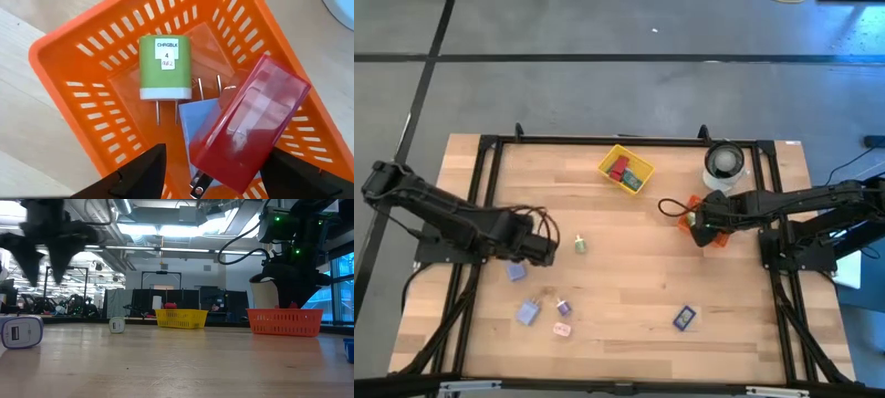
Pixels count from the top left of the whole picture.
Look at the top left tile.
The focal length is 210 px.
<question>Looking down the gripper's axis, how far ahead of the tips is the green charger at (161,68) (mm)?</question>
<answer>Close to 30 mm.</answer>
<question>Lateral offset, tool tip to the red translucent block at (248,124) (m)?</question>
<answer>For the red translucent block at (248,124): 0.011 m right.</answer>
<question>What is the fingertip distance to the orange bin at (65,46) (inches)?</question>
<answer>The gap is 3.7 in.</answer>
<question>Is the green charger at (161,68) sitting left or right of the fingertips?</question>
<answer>I'd say left.</answer>
